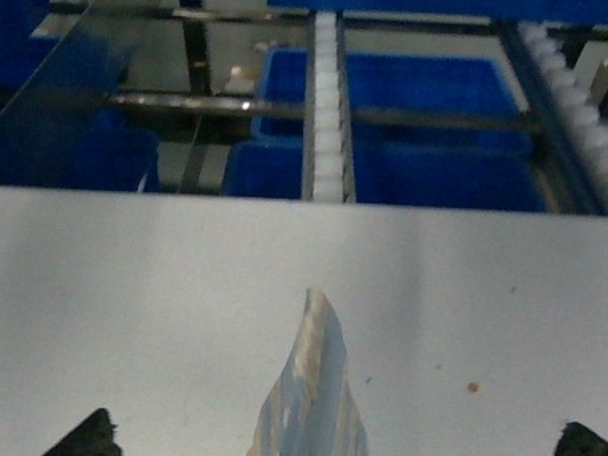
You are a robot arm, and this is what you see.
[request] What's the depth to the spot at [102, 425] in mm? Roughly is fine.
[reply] About 92 mm
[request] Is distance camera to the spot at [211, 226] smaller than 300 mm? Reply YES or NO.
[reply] NO
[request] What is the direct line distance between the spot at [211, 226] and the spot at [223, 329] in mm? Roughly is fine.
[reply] About 67 mm
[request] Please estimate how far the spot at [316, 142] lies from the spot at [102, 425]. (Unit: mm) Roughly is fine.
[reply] About 441 mm
